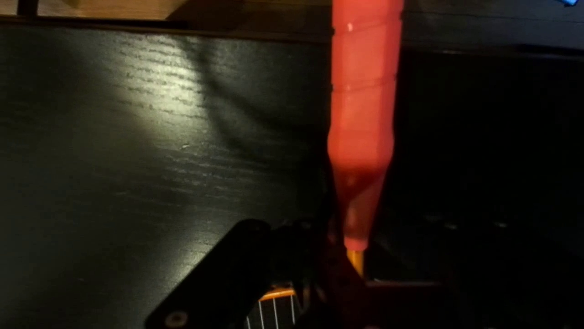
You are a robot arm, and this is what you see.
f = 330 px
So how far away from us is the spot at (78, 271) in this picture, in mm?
Approximately 211 millimeters
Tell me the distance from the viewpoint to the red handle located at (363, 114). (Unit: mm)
Approximately 127 millimeters
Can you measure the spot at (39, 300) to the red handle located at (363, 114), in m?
Approximately 0.245 meters
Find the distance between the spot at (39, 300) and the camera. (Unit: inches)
Approximately 8.8 inches
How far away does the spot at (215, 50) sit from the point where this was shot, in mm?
Approximately 152 millimeters
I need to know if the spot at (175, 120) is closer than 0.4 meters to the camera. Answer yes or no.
Yes
